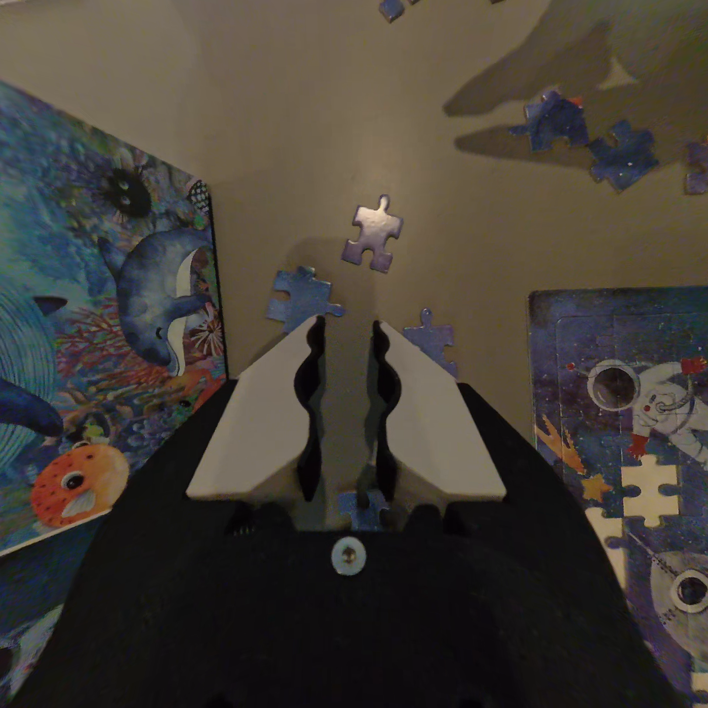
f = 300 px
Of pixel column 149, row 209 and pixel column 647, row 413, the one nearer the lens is pixel column 149, row 209.
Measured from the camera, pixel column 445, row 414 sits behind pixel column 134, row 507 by 0.9 inches.
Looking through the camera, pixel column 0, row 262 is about 3.7 inches away.
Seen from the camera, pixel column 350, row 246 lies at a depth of 6.5 inches.
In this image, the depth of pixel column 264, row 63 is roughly 6.6 inches.
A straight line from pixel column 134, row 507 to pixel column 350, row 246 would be 5.7 inches long.
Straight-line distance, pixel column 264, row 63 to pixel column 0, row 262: 6.5 inches.
